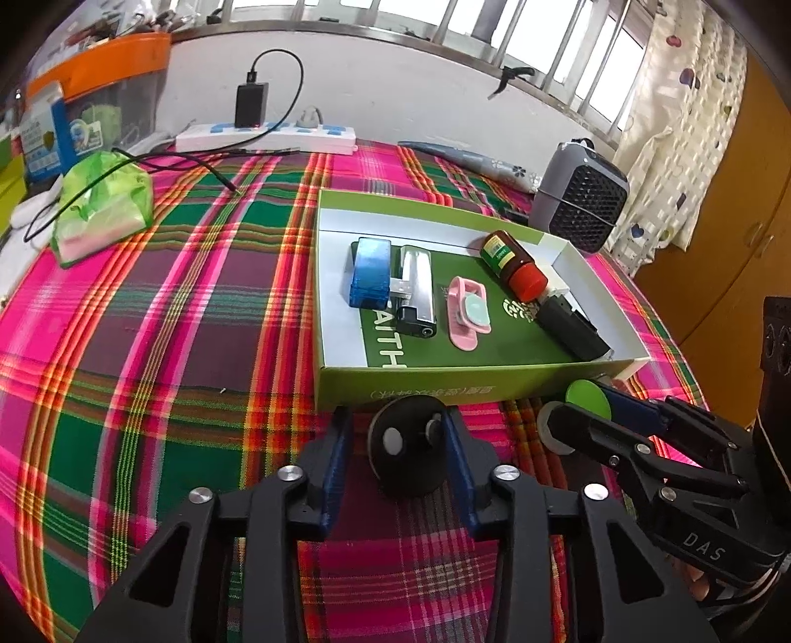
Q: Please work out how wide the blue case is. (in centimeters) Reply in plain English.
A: Looks like 2.2 centimetres.
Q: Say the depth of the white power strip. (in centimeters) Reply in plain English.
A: Depth: 30.6 centimetres.
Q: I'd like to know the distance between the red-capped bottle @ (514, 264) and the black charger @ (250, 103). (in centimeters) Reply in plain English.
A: roughly 37.8 centimetres
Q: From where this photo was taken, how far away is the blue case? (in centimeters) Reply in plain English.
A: Around 16.9 centimetres.
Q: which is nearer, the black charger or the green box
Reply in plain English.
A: That's the green box.
